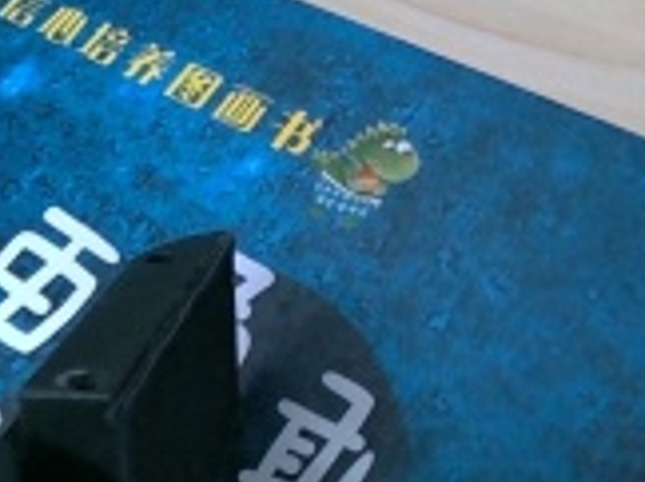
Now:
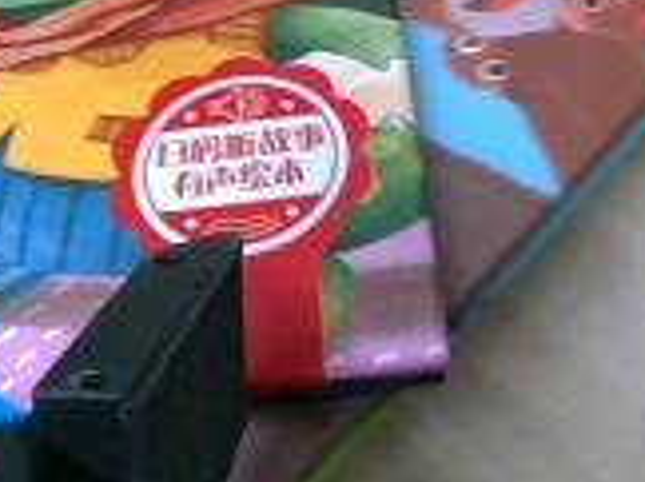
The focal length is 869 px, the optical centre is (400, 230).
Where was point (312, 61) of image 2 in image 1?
out of view
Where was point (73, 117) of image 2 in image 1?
out of view
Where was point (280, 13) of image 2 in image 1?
out of view
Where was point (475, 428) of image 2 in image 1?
out of view
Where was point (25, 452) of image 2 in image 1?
on the gripper
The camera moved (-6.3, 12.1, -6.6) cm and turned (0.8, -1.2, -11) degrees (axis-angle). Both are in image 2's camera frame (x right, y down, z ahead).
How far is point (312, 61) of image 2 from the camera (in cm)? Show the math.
In image 1: out of view, so can't triangulate
Depth ≈ 12.2 cm
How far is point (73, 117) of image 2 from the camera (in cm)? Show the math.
In image 1: out of view, so can't triangulate
Depth ≈ 11.6 cm
